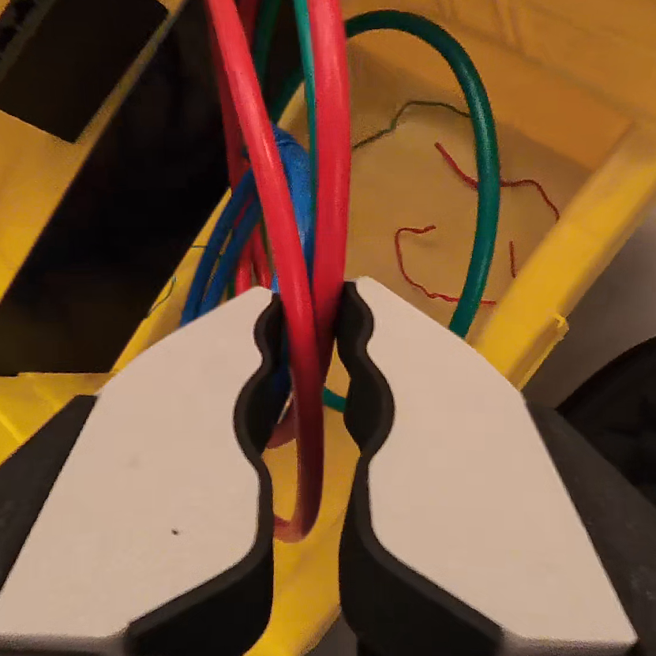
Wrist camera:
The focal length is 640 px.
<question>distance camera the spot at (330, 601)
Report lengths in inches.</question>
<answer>7.8 inches</answer>
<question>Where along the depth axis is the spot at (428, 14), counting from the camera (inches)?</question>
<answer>8.3 inches</answer>
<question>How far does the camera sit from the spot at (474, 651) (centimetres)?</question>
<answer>6.4 centimetres</answer>
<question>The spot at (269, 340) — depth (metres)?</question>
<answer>0.113 metres</answer>
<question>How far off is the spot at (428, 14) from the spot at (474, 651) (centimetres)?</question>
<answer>20.1 centimetres</answer>
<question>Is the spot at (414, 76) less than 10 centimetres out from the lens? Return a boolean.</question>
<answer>false</answer>
